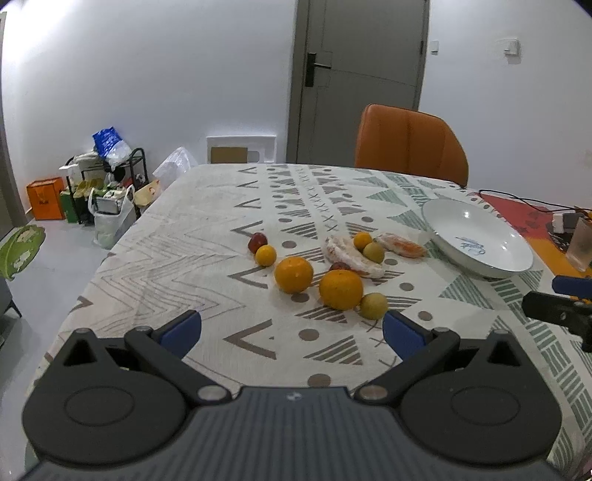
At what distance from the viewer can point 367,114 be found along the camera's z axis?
783 mm

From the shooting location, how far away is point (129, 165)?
1.49 meters

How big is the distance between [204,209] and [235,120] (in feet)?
4.70

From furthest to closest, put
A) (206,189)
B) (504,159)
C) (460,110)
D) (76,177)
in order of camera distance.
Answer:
(76,177) → (460,110) → (504,159) → (206,189)

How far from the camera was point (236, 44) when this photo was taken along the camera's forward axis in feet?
4.32

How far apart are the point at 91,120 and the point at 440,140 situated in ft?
7.00

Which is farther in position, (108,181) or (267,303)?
(108,181)

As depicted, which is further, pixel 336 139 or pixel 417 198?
pixel 336 139

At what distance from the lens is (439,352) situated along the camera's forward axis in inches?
2.89

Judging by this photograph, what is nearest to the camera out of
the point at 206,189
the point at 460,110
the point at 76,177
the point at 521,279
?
the point at 521,279

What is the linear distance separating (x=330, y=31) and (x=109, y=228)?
182.8 centimetres

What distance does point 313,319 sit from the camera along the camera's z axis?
0.25 metres

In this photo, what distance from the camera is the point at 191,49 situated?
129.1 cm

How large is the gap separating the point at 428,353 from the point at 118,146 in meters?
1.97

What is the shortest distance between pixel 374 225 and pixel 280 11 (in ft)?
5.35

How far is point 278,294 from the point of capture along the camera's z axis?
27.1cm

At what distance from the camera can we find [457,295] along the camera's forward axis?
282 mm

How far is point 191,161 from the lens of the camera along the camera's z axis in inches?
62.20

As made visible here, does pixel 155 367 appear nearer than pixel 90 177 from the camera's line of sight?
Yes

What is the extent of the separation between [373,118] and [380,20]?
1.19 metres

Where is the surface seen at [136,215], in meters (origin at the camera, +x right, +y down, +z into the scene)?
(-1.002, -0.203, 1.548)

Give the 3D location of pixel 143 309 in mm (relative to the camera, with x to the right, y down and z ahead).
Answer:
(-146, 60, 235)

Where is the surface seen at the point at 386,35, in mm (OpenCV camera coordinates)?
(600, -1367, 1310)
